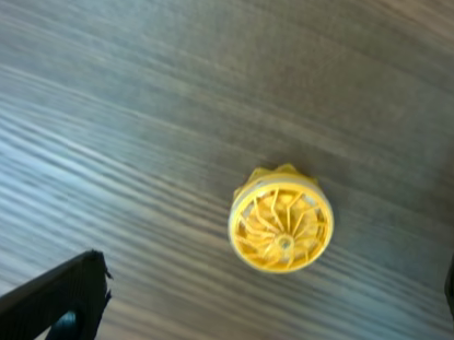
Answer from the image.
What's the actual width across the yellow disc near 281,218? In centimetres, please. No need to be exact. ~5 cm.
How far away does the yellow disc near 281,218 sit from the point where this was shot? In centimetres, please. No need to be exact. ~17 cm.
